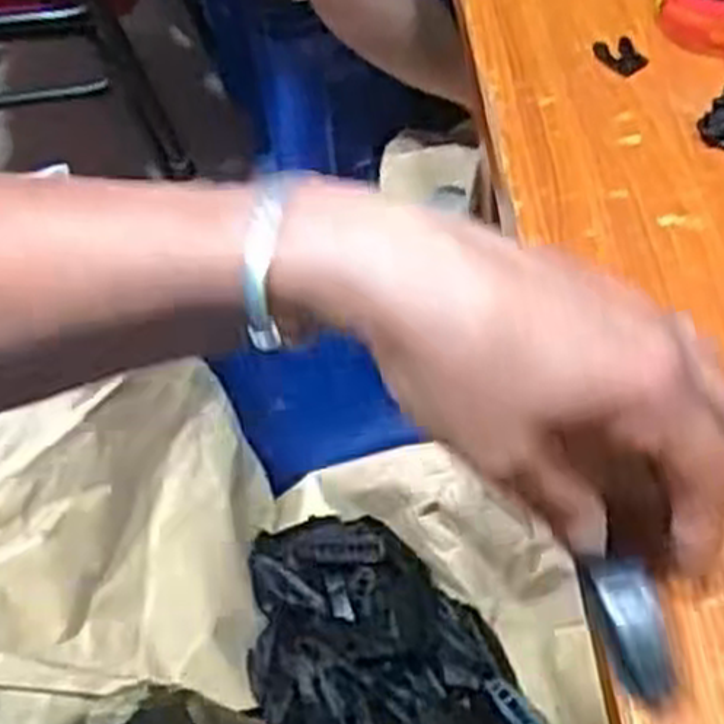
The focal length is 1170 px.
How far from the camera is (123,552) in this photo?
0.874 meters

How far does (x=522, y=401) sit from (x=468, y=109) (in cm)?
99.2

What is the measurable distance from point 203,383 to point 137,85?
493 millimetres

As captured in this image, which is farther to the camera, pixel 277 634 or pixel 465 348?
pixel 277 634

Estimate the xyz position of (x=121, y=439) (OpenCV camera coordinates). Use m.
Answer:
(-0.175, 0.056, 0.860)

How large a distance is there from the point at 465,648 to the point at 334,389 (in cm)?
23.2

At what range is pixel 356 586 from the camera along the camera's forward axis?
0.971 metres

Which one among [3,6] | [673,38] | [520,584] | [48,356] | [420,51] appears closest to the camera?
[48,356]

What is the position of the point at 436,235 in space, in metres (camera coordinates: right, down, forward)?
(0.021, -0.036, 0.327)

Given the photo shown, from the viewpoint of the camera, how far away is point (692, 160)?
544 mm

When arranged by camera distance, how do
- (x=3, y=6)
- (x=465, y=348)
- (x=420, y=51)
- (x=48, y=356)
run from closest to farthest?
(x=465, y=348), (x=48, y=356), (x=420, y=51), (x=3, y=6)

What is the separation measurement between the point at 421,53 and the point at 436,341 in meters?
0.746

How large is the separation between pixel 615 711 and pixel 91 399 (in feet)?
1.750

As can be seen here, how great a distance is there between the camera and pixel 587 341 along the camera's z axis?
330mm

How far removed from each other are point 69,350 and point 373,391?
611 mm

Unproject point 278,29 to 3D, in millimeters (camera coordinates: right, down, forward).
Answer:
(-87, -349, 1218)

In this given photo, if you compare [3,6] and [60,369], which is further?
[3,6]

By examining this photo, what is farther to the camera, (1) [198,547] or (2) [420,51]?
(2) [420,51]

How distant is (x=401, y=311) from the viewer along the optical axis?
12.87 inches

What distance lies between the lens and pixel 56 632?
2.758 ft

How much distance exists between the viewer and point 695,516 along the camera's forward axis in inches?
14.57

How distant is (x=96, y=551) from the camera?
0.859 m

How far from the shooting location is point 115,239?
354 millimetres
